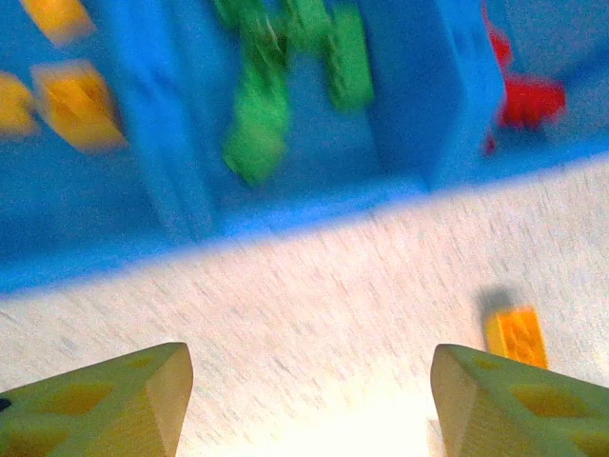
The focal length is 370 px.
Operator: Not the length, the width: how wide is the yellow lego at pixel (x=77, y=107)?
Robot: Maybe 38 millimeters.
